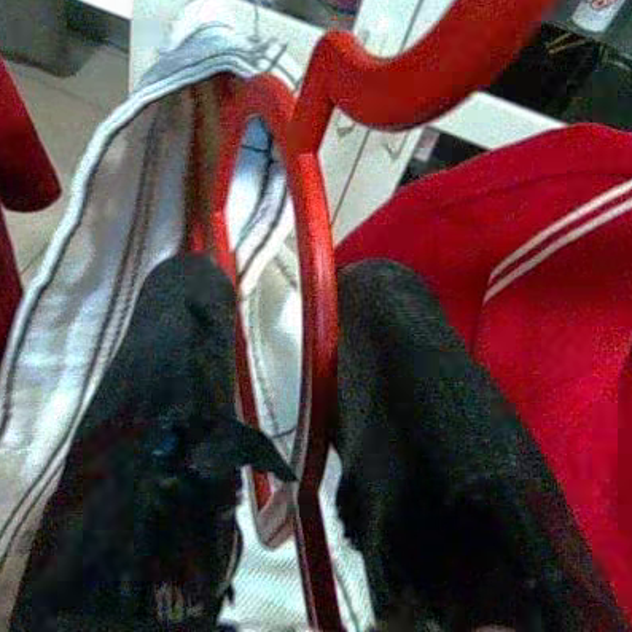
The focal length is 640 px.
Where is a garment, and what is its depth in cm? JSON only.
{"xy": [449, 495], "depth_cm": 5.9}
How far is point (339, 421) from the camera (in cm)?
8.0
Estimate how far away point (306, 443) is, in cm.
8.5
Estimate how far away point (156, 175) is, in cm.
15.9
